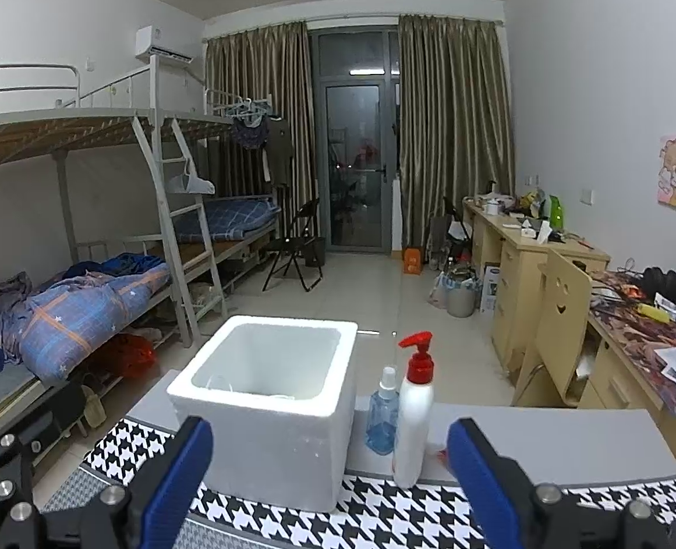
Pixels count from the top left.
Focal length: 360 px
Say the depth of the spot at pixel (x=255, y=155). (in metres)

3.73 metres or so.

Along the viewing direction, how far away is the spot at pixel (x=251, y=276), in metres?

Around 3.43 metres.

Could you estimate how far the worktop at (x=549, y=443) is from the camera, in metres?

Around 0.41 metres.

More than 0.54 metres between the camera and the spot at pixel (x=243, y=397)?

no

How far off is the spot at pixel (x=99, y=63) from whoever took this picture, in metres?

Its depth is about 2.08 metres.

